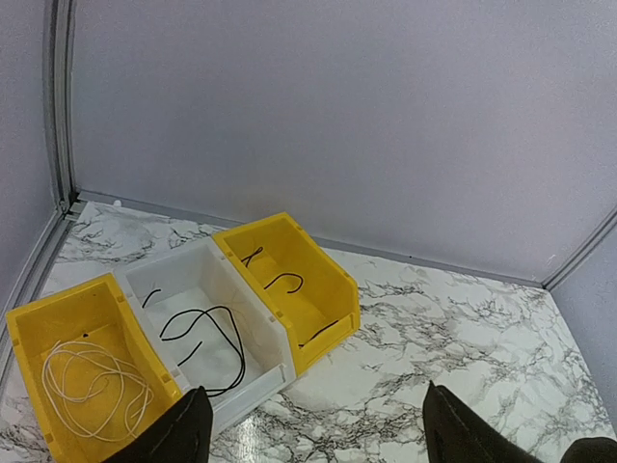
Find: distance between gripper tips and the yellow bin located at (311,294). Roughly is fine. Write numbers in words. Thirty-five centimetres
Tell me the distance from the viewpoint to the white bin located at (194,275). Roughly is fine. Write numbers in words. Thirty-seven centimetres
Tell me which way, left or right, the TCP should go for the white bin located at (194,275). Left
